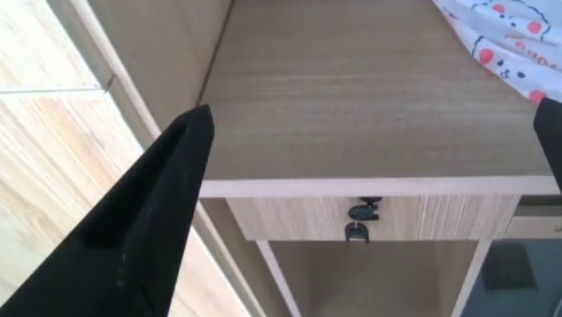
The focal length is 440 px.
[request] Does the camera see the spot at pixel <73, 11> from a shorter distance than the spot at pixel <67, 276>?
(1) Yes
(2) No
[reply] 2
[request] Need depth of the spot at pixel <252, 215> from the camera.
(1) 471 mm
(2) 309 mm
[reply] 1
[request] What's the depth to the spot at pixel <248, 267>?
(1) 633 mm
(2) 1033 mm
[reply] 1
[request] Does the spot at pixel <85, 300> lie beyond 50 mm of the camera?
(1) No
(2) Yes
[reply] 2
